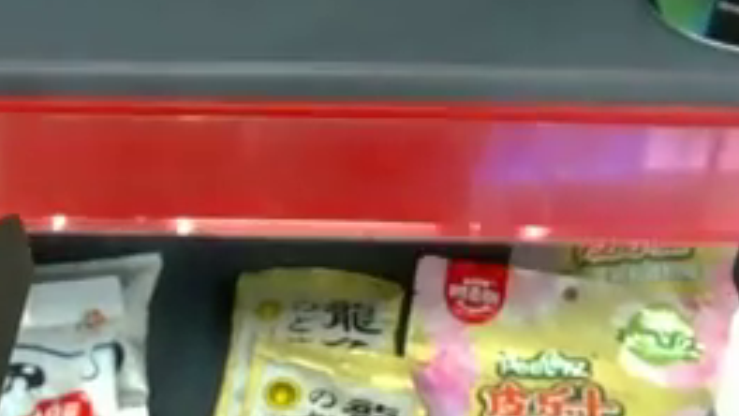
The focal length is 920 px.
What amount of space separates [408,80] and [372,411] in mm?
422

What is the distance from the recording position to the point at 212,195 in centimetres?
27.2

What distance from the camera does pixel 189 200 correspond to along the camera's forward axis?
27.2 centimetres

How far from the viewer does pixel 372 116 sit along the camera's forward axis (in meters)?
0.267

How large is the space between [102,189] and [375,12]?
0.101 metres

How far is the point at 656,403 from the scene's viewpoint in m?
0.515

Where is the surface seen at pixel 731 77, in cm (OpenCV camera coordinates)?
(10.2, -3.6, 27.3)

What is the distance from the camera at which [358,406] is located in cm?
65.3

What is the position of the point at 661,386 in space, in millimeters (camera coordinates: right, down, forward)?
(158, 98, 509)

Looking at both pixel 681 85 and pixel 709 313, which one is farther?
pixel 709 313

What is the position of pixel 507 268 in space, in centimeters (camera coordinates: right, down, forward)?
(7.6, 3.5, 52.6)

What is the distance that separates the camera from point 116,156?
0.270 metres

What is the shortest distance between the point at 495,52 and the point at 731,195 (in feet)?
0.262

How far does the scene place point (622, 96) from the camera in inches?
10.69

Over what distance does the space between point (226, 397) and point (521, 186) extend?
44.4 centimetres

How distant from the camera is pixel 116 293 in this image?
680mm

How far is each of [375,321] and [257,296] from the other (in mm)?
98

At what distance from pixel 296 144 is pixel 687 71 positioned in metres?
0.113

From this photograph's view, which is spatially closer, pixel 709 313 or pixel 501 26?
pixel 501 26

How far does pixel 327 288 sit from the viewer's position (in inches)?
29.24
